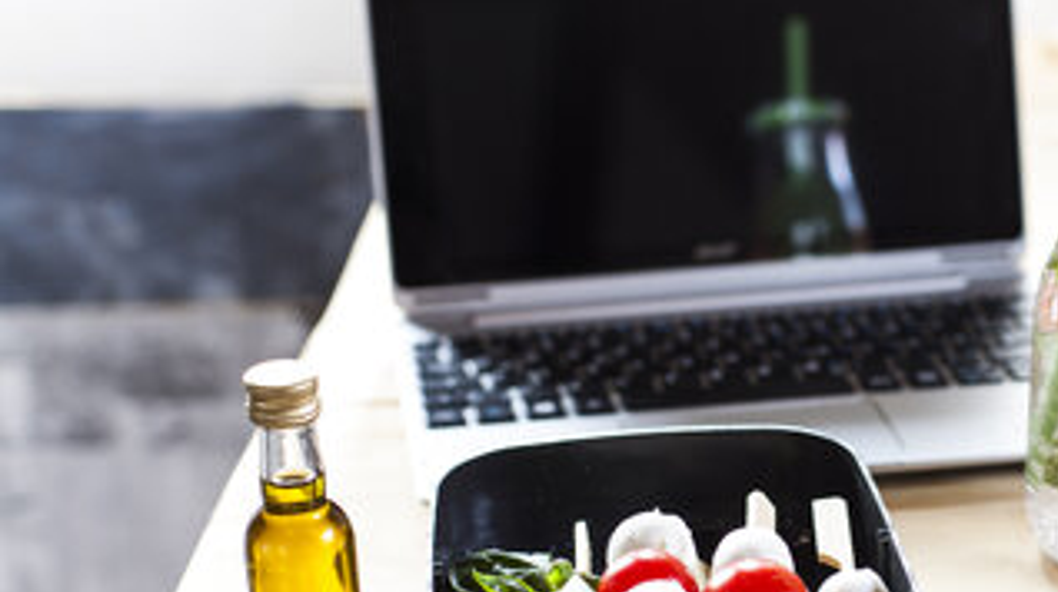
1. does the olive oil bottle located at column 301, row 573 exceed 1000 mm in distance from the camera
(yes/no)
No.
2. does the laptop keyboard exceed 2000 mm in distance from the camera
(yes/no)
No.
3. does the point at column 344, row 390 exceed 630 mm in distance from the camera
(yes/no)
Yes.
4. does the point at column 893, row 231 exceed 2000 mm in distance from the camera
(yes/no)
No.
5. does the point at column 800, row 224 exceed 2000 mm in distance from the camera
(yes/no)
No.
